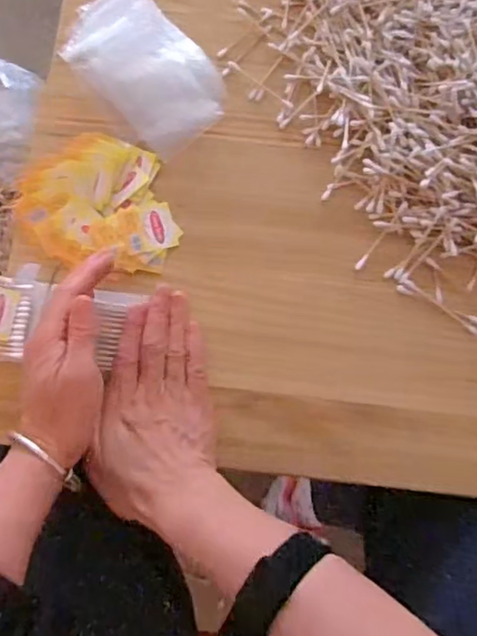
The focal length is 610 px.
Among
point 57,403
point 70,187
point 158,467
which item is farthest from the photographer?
point 70,187

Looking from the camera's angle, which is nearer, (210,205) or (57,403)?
(57,403)

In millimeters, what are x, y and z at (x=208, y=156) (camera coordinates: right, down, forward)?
(-24, -133, 483)

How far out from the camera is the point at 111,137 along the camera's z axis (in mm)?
470

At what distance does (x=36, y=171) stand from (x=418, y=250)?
1.015 ft

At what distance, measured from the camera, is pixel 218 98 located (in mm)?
484

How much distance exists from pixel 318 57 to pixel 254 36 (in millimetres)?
60

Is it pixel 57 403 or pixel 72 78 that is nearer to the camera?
pixel 57 403

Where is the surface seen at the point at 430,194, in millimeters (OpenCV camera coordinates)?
(154, -102, 490)

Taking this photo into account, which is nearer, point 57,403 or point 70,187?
point 57,403

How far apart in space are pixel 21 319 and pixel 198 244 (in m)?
0.148

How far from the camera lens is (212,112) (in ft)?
1.581

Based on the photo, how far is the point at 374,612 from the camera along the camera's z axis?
0.358 metres

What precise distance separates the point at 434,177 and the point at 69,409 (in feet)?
1.068

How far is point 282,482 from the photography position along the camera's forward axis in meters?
0.862

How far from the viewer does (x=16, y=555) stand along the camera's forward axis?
36.1 centimetres

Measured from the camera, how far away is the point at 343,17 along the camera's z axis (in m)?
0.504

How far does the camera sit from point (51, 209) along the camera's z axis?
1.501 feet

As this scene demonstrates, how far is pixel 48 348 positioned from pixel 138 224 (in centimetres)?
13.2

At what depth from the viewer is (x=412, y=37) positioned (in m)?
0.502

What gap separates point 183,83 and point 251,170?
92mm

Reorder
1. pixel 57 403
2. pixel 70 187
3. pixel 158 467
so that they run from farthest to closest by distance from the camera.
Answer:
1. pixel 70 187
2. pixel 158 467
3. pixel 57 403

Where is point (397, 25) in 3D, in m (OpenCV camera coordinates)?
(0.138, -0.254, 0.503)
